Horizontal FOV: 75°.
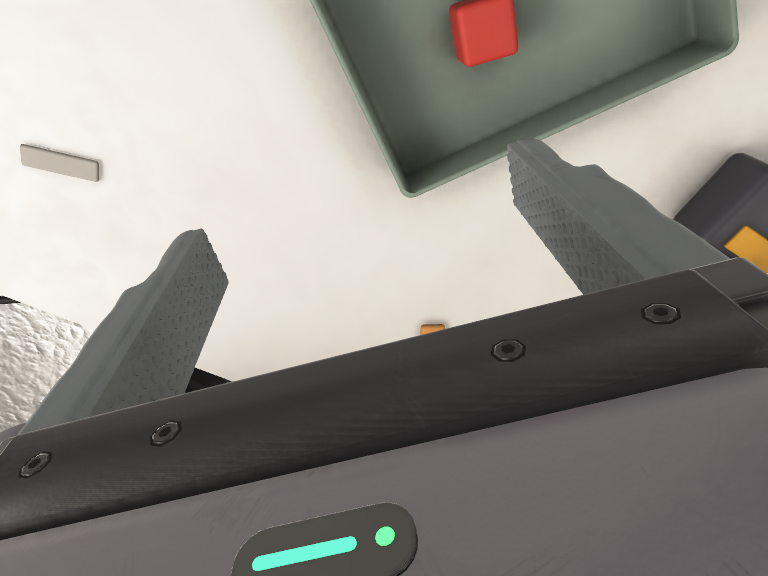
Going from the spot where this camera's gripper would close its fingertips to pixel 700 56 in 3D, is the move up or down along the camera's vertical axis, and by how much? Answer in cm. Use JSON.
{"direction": "up", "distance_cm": 11.6}

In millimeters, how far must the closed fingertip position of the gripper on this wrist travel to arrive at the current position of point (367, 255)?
230

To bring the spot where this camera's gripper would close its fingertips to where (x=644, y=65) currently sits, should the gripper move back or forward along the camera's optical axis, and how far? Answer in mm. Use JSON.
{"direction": "forward", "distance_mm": 154}

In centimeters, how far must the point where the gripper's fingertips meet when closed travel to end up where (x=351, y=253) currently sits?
22.9

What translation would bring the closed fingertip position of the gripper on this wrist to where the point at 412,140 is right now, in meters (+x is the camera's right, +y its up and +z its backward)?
(0.029, 0.080, -0.177)

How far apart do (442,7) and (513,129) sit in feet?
0.300

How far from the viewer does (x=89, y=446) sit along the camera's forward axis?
0.246ft

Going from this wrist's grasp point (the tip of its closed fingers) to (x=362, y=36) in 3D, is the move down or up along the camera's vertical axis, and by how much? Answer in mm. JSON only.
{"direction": "up", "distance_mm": 136}

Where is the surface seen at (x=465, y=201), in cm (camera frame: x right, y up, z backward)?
(6.4, 6.7, -39.3)

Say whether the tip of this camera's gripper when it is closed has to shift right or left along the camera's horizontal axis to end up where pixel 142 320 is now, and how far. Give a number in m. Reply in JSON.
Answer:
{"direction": "left", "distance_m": 0.054}

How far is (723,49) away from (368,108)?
0.217m

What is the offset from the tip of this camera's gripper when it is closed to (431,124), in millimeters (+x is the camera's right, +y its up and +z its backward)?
(42, 89, -172)

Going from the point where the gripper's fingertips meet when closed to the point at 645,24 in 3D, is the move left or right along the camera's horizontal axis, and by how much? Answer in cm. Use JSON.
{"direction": "right", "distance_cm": 17.9}

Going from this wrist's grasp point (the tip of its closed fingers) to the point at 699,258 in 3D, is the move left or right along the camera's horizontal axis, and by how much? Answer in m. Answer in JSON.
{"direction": "right", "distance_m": 0.066}

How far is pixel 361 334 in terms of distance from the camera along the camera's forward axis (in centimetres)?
45.6

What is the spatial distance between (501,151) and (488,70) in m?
0.058

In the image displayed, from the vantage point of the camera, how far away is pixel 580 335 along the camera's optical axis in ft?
0.223

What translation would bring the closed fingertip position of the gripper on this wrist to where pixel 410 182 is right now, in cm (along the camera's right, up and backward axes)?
(2.7, 4.9, -17.3)

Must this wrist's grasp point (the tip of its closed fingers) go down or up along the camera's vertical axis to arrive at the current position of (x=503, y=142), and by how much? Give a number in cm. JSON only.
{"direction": "up", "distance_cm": 7.2}

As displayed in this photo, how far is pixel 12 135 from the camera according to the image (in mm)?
353
